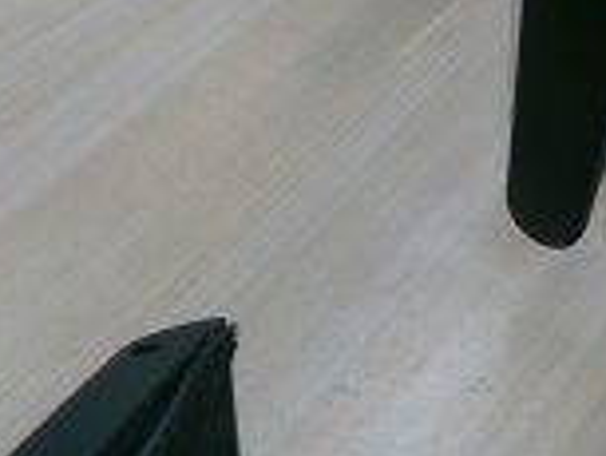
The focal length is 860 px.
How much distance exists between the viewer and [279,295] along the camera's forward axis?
0.171 metres

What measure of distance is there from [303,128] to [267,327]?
0.051 m

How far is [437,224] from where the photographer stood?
17.7cm

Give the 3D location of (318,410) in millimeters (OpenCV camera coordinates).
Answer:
(3, 33, 155)

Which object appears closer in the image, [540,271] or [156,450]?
[156,450]

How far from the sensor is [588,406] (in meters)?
0.146

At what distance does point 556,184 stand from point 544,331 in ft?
0.106

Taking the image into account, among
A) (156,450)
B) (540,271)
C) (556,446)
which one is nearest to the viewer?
(156,450)

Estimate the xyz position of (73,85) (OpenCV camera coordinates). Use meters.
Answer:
(-0.051, -0.032, 0.217)

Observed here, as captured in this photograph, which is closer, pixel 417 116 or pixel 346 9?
pixel 417 116

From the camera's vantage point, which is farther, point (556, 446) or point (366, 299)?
point (366, 299)

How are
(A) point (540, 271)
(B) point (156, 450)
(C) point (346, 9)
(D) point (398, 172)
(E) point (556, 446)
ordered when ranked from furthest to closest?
1. (C) point (346, 9)
2. (D) point (398, 172)
3. (A) point (540, 271)
4. (E) point (556, 446)
5. (B) point (156, 450)

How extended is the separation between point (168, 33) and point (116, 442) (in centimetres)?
16.4

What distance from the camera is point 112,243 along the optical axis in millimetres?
185

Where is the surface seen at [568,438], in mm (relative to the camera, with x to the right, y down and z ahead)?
(46, 37, 143)

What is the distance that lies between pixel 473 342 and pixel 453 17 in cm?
9.3

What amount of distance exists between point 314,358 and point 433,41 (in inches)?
3.54

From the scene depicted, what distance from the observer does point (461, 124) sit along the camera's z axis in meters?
0.192

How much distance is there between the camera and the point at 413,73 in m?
0.205

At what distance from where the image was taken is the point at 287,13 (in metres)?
0.224

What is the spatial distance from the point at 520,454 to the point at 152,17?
144 millimetres

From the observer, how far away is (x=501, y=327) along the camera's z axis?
0.159m

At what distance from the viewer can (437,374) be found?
155mm
